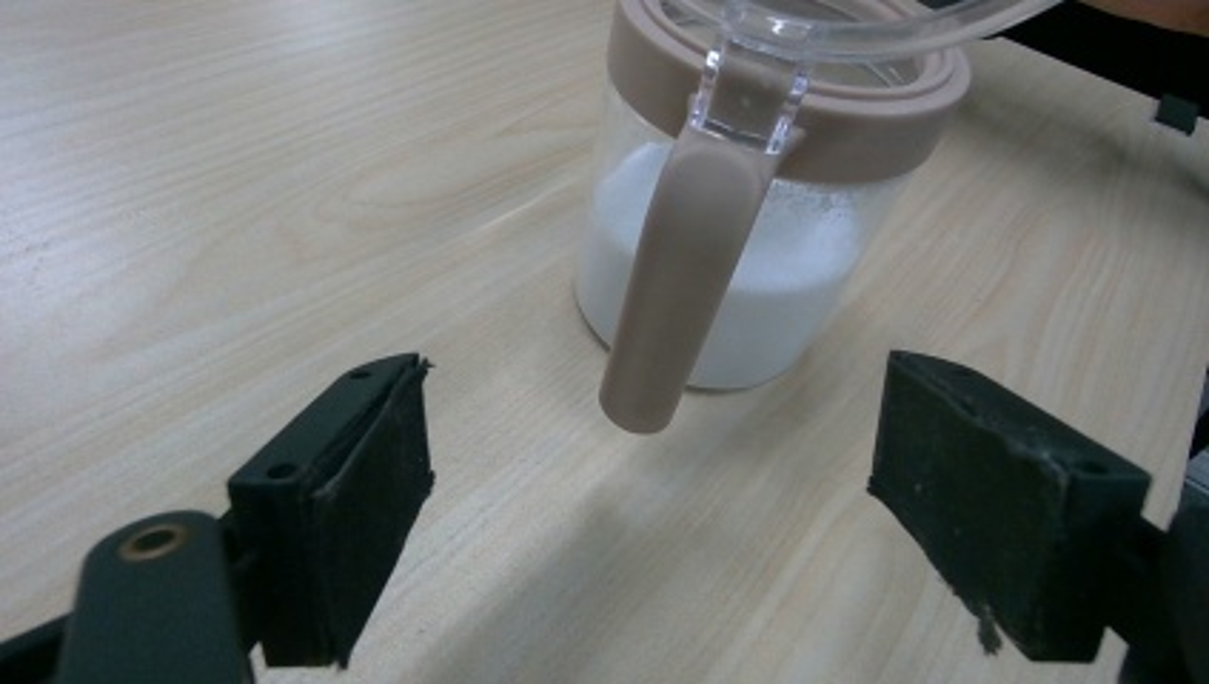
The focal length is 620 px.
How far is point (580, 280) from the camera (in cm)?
19.0
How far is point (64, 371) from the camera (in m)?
0.155
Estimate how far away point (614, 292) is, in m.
0.170
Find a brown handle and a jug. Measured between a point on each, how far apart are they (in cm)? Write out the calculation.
Brown handle: pixel (711, 189), depth ≈ 10.0 cm
Jug: pixel (782, 98), depth ≈ 9.7 cm
Difference in the image plane ≈ 1.7 cm
Depth difference = 10.0 − 9.7 = 0.3 cm
Straight-line distance = √(difference in the image plane² + depth difference²) = √(1.7² + 0.3²) = 1.7 cm
